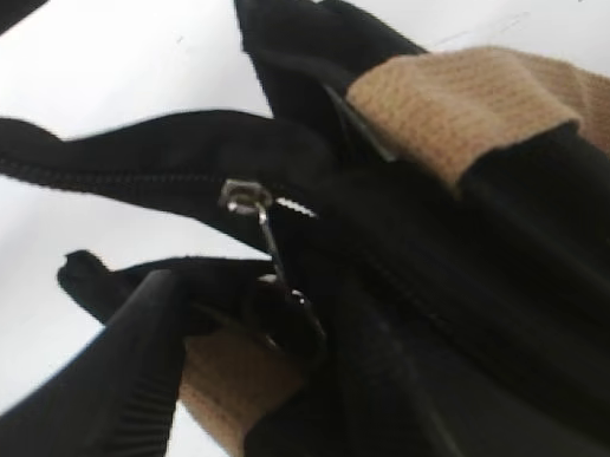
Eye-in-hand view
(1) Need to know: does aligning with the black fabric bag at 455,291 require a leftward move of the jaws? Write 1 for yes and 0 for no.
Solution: 0
